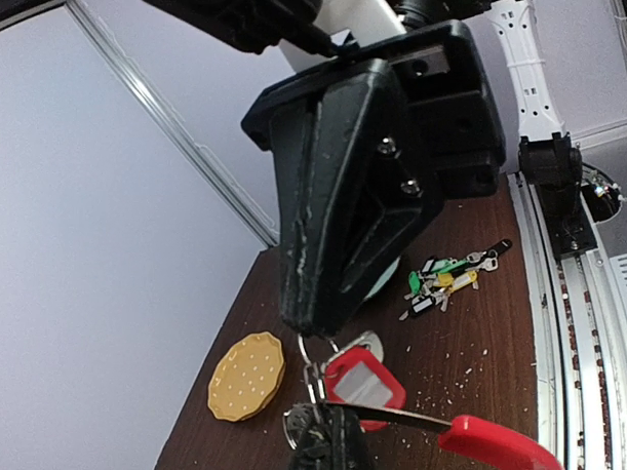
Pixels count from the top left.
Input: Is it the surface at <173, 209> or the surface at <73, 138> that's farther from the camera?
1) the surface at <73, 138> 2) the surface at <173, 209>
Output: 2) the surface at <173, 209>
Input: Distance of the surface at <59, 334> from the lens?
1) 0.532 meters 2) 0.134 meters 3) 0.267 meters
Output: 1) 0.532 meters
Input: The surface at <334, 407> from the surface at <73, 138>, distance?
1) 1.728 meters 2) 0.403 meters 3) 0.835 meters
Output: 3) 0.835 meters
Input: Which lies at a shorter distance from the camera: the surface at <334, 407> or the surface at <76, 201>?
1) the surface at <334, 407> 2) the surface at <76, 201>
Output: 1) the surface at <334, 407>
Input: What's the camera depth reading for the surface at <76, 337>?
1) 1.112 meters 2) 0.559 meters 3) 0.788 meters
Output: 2) 0.559 meters
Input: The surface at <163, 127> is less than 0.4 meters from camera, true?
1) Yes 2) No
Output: 2) No
